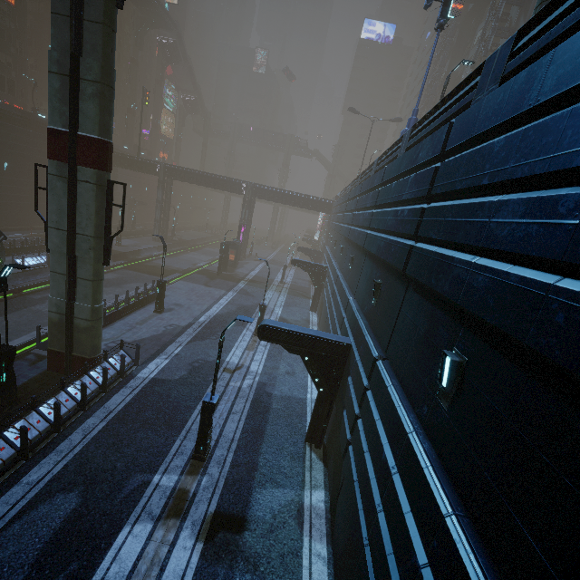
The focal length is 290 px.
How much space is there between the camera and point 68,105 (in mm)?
10320

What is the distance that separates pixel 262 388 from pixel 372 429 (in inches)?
369

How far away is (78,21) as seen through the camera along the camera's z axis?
9727mm

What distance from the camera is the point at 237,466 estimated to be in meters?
10.6

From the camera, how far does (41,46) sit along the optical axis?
4878cm

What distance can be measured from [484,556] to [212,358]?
15506mm

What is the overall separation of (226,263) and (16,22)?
1870 inches

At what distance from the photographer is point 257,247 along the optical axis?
65375 mm

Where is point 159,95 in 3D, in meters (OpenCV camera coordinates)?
(-30.45, -45.20, 67.44)

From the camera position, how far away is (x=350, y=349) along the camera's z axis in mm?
11016

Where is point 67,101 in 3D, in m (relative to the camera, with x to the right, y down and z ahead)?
(-7.90, -6.68, 10.30)

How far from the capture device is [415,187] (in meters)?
7.87

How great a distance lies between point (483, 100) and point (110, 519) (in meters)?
13.3

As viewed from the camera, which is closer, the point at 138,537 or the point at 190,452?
the point at 138,537

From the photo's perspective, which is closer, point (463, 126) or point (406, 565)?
point (406, 565)

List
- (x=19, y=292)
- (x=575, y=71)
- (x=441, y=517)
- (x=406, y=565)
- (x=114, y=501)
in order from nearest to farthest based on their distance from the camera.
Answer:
1. (x=575, y=71)
2. (x=441, y=517)
3. (x=406, y=565)
4. (x=114, y=501)
5. (x=19, y=292)

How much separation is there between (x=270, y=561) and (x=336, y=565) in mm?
1804

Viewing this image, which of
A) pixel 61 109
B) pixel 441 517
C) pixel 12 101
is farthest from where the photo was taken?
pixel 12 101

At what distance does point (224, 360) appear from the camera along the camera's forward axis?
1728cm

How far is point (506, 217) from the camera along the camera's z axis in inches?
153

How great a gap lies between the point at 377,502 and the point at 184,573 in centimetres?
546

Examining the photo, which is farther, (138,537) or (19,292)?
(19,292)

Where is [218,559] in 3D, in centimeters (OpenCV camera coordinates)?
(-190, 720, 775)
